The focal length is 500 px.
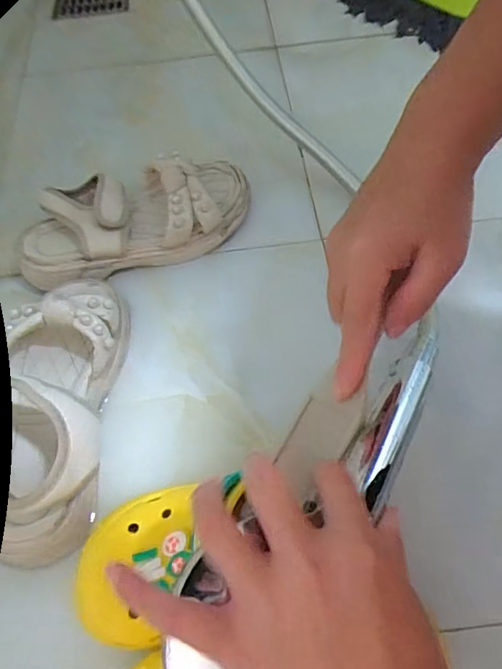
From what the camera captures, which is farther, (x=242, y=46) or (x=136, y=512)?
(x=242, y=46)

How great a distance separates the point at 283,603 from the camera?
18.8 centimetres

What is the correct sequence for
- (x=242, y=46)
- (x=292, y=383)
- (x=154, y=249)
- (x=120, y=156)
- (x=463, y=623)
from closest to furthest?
(x=463, y=623) → (x=292, y=383) → (x=154, y=249) → (x=120, y=156) → (x=242, y=46)

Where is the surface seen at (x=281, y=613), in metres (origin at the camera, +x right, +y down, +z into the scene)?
(0.011, 0.103, 0.186)

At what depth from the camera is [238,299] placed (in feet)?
1.37

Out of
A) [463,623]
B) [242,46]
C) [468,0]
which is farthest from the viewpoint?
[468,0]

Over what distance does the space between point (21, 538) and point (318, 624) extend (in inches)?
8.09

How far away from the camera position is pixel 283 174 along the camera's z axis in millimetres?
506

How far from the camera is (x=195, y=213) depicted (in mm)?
422

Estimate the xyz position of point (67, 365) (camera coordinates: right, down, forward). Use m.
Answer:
(-0.136, 0.023, 0.375)

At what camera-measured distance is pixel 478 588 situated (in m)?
0.30

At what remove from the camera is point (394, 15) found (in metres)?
0.61

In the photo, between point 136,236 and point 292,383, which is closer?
point 292,383

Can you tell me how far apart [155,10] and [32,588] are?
660 millimetres

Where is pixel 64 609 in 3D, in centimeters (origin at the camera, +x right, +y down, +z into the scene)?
(-11.3, 16.7, 30.6)

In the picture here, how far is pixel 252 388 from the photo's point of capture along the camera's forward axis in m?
0.38

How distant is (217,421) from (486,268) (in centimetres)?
25.3

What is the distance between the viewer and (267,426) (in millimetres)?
361

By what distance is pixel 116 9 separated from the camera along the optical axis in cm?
62.9

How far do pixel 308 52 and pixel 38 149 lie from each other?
32.9 centimetres

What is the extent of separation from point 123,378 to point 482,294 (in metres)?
0.29

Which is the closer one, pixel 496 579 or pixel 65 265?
pixel 496 579

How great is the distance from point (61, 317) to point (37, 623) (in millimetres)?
193
